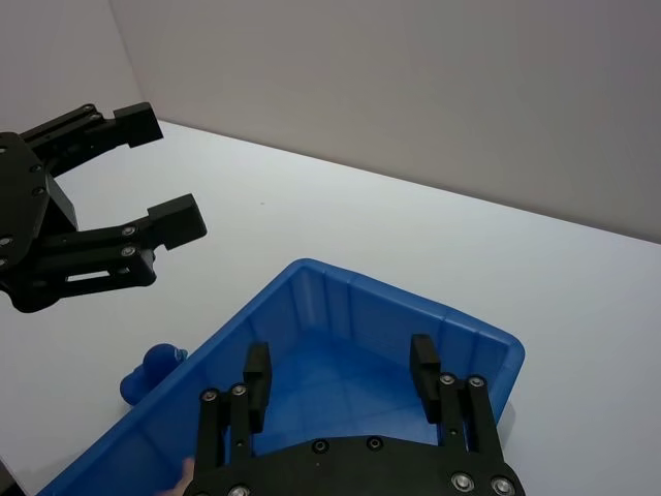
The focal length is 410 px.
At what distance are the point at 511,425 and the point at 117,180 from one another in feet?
2.01

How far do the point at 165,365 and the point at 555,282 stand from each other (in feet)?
1.16

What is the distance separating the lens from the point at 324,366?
1.075 feet

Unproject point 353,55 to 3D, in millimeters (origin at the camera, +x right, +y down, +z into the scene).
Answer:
(32, -243, 508)

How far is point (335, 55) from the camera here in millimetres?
523

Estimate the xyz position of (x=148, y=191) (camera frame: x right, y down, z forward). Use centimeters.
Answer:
(-26.1, -8.2, 58.7)

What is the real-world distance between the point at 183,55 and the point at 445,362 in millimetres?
654

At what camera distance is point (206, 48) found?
2.111 feet

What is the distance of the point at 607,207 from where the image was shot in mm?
434

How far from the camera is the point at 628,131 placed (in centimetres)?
38.6

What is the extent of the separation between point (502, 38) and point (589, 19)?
0.244 ft

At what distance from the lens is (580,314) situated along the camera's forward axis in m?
0.35

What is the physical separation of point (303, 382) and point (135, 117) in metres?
0.22

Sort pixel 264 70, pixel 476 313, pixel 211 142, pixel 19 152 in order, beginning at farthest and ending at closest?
pixel 211 142, pixel 264 70, pixel 476 313, pixel 19 152

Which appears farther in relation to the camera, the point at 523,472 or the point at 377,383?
the point at 377,383

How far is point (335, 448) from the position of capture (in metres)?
0.11

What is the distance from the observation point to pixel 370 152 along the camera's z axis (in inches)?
22.65

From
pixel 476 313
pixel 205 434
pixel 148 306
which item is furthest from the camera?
pixel 148 306

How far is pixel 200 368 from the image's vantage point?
0.26 metres

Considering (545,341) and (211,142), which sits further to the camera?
(211,142)

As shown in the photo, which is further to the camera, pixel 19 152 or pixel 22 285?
pixel 19 152

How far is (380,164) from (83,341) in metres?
0.42

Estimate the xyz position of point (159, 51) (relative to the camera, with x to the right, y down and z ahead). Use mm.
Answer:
(-297, -347, 710)
